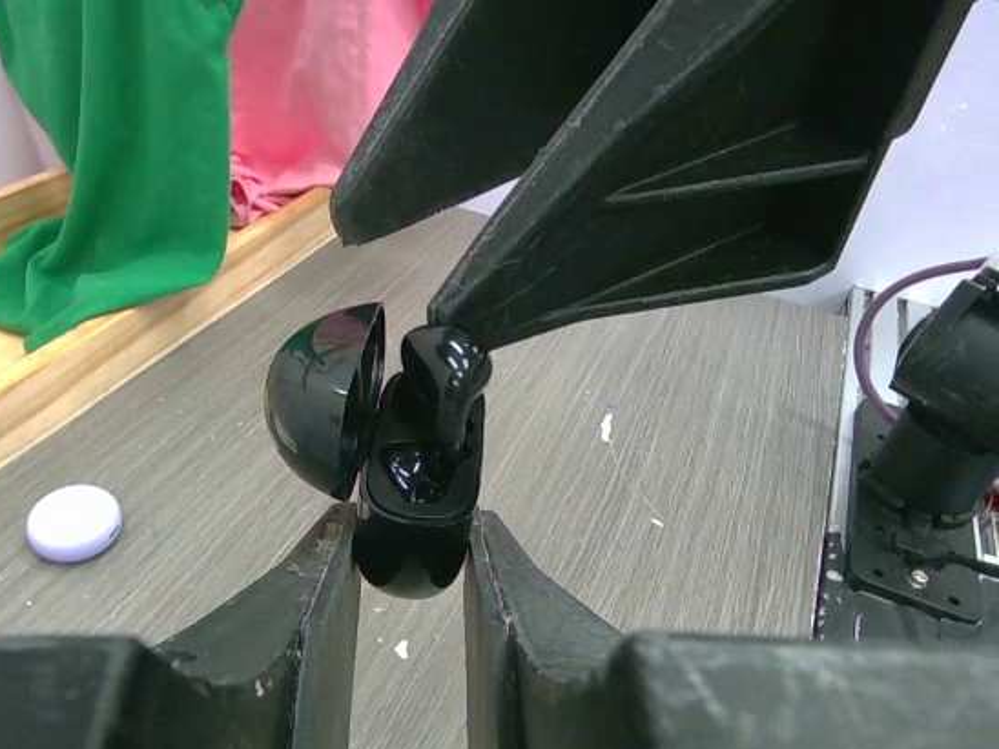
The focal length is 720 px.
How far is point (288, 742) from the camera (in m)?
0.07
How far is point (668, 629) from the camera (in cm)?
38.5
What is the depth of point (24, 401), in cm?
43.7
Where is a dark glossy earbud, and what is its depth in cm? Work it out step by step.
Position in the image: (325, 381)
Edges: (266, 382), (376, 406)
Span in pixels = sqrt((376 - 266)**2 + (406 - 382)**2) = 113 px
True span ~ 1.9 cm
Depth = focal length * true span / span in pixels = 720 * 1.9 / 113 = 12.1 cm
